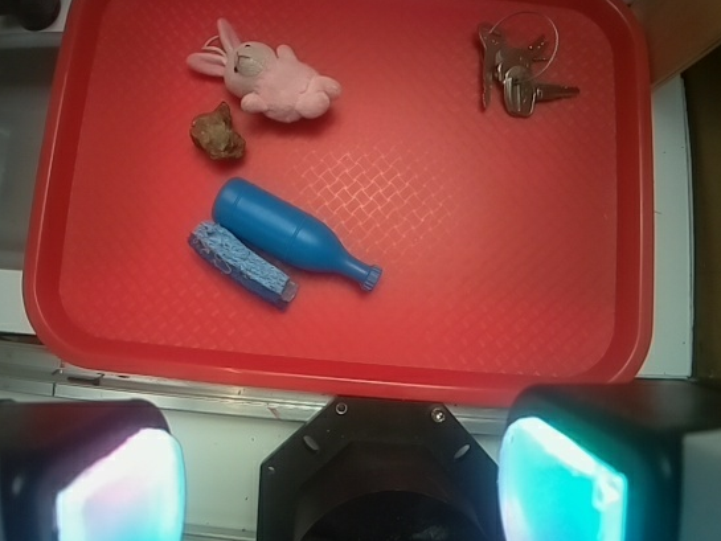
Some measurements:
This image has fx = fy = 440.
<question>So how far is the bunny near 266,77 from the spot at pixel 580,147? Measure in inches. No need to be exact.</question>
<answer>8in</answer>
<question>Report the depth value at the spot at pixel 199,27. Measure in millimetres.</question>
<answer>296mm</answer>
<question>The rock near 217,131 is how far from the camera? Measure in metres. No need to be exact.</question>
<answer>0.27m</answer>
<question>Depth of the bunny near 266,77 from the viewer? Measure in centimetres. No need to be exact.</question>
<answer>27cm</answer>
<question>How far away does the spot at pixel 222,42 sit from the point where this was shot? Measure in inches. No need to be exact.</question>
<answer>11in</answer>
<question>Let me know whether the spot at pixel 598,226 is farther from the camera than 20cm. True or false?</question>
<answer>true</answer>
